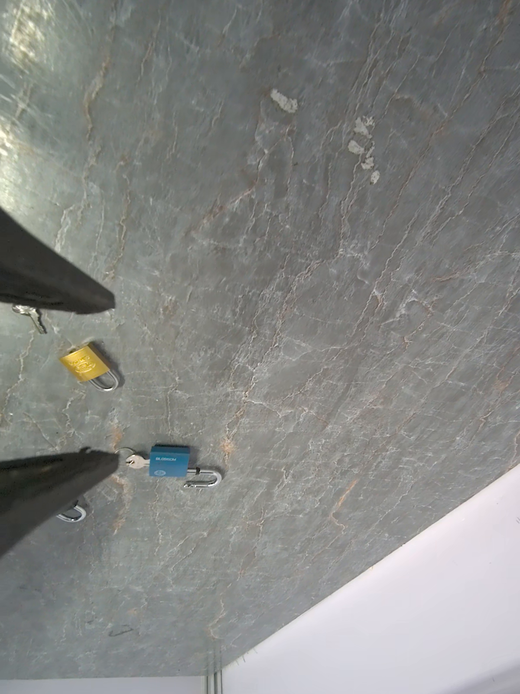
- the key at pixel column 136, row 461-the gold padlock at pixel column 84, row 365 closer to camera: the gold padlock
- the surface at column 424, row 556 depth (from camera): 17 inches
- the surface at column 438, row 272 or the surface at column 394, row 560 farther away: the surface at column 394, row 560
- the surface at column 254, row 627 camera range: 21 inches
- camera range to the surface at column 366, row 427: 12 inches
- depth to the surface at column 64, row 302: 3 inches
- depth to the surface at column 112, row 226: 8 inches
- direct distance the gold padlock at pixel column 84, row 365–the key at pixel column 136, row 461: 4 inches
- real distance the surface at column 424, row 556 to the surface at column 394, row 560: 2 inches
